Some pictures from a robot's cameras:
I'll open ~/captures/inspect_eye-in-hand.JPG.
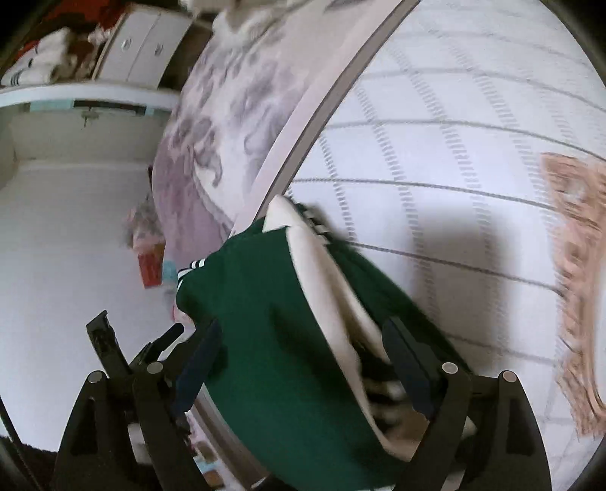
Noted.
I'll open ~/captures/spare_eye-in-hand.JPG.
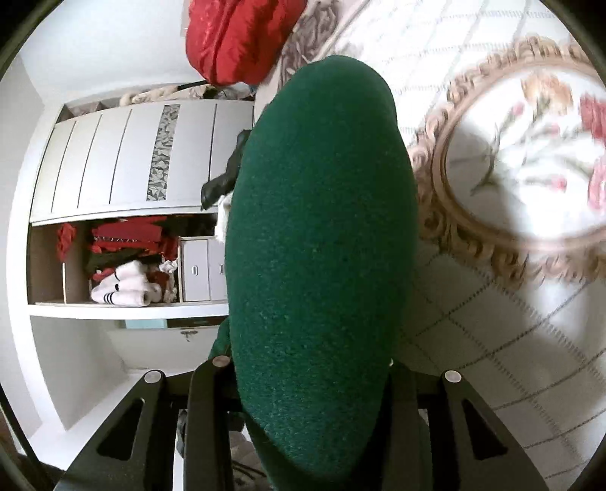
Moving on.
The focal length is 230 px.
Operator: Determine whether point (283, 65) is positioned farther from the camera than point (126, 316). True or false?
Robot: False
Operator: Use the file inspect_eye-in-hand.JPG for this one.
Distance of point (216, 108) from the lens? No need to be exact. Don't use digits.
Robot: Forty-nine centimetres
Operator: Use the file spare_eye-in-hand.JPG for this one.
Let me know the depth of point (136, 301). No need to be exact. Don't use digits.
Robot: One hundred forty-four centimetres
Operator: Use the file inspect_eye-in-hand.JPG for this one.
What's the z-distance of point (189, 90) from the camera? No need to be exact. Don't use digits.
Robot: Fifty-eight centimetres
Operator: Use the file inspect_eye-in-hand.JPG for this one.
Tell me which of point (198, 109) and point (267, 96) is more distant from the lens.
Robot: Point (198, 109)
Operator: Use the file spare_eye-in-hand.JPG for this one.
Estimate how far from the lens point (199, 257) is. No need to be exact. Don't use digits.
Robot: One hundred fifty-five centimetres
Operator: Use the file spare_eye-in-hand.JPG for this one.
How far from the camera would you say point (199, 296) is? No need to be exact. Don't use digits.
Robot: One hundred fifty-five centimetres
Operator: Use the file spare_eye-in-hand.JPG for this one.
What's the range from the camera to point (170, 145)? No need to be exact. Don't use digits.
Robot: One hundred forty-three centimetres
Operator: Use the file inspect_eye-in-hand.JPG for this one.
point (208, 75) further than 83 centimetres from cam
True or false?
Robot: False
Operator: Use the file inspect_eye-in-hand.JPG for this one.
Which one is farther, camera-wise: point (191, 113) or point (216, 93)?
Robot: Point (191, 113)
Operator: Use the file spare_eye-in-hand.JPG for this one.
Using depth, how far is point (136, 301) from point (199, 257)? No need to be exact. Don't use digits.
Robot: Sixty-four centimetres
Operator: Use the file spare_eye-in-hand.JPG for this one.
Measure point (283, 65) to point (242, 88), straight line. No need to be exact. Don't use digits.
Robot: One hundred twenty-three centimetres
